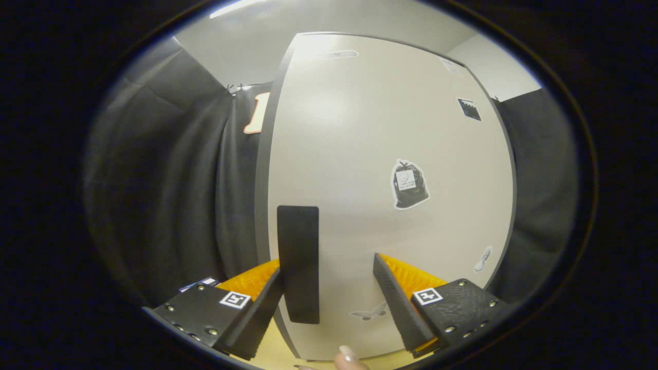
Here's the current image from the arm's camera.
I'd like the distance from the camera to the spot at 235,196. Give it in cm. Answer in a sentence.
=> The depth is 70.6 cm.
How far from the camera would you say the spot at 222,200 is? Give it in cm. Answer in a sentence.
=> Its depth is about 71.0 cm.
At what distance from the camera does the spot at 231,240 appear? Give it in cm. Tell me briefly.
=> Approximately 69.5 cm.
Work out how far the spot at 227,132 is from the camera's viewpoint. Give it in cm. Tell me briefly.
=> Somewhere near 73.3 cm.
How far off is the spot at 226,137 from whoever took this picture? Give it in cm. Tell me briefly.
=> 73.0 cm, roughly.
The spot at 228,237 is how far from the camera? Give it in cm. Tell me briefly.
=> Roughly 69.7 cm from the viewpoint.
what is distance of the spot at 257,91 to the camera
Give it in cm. Tell me briefly.
=> Approximately 74.4 cm.
